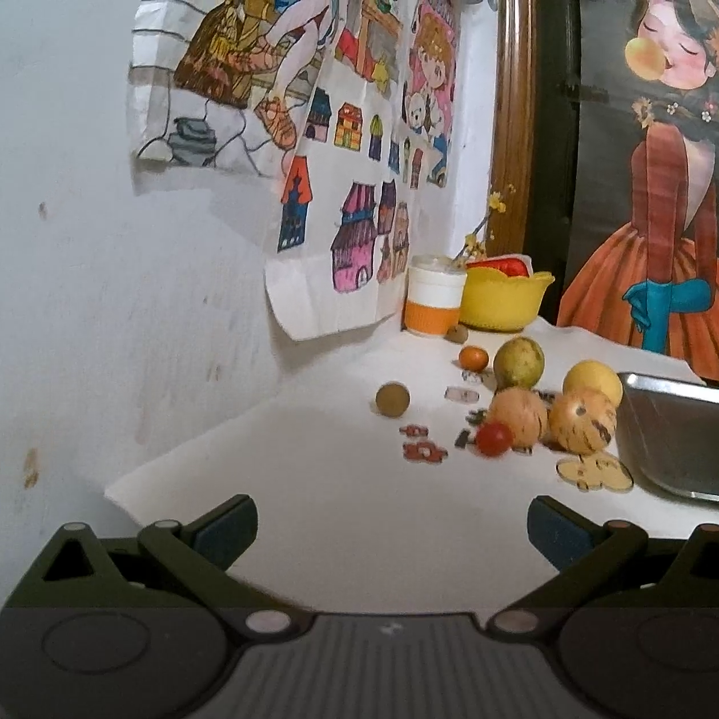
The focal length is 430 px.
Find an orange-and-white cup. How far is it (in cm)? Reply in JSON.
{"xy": [434, 284], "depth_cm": 56.0}
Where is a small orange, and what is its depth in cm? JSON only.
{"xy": [472, 357], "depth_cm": 45.9}
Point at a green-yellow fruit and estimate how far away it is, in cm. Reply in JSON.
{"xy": [519, 359], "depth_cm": 39.3}
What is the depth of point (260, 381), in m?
0.33
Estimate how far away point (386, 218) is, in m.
0.45
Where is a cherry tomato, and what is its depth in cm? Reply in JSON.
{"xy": [494, 437], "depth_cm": 28.1}
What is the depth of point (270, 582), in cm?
16.1
